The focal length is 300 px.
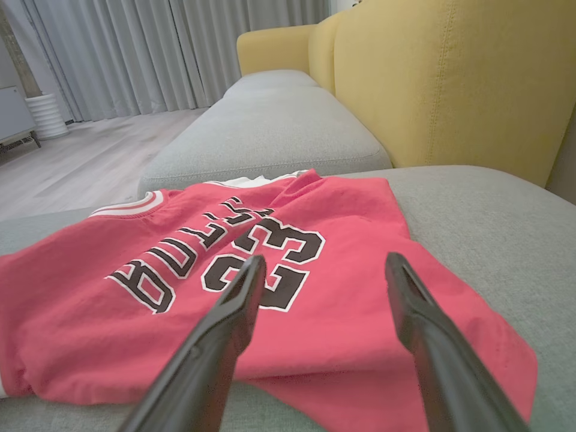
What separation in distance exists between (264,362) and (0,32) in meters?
3.698

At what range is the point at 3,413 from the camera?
6.55 inches

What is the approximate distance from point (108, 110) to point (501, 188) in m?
4.068

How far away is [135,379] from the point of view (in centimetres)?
16.3

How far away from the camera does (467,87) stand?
48.6 cm

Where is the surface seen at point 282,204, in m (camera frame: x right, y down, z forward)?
(-0.005, -0.012, 0.316)

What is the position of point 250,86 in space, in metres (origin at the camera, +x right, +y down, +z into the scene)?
(-0.203, -0.718, 1.737)

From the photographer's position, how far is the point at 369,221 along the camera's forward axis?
0.833 ft

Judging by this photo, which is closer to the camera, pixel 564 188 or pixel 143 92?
pixel 564 188

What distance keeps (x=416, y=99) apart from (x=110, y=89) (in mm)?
3786

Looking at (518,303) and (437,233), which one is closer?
(518,303)

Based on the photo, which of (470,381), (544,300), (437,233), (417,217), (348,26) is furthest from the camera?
(348,26)

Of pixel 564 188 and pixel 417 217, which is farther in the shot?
pixel 564 188

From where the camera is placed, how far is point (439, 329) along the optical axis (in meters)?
0.068

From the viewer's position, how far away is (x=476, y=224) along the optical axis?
10.76 inches

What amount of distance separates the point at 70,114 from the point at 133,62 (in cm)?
95.1

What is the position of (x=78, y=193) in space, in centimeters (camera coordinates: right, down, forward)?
(-103.3, -10.8, 158.0)

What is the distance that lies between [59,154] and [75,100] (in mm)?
1528

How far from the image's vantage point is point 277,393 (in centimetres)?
15.2

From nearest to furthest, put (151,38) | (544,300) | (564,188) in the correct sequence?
(544,300)
(564,188)
(151,38)

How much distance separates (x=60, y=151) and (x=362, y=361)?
2.963 meters

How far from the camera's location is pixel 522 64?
459 mm

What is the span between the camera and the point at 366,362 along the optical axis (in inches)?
5.63
